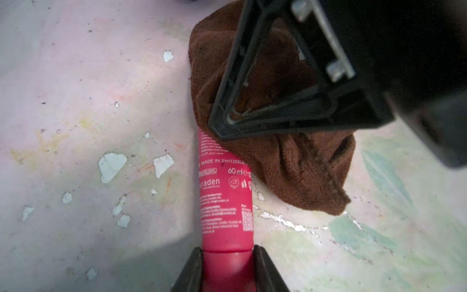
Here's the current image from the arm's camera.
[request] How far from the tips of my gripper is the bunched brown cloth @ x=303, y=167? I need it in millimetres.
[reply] 60
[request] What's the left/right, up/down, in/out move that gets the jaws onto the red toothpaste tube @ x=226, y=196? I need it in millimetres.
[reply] left by 1, up by 28, forward by 9
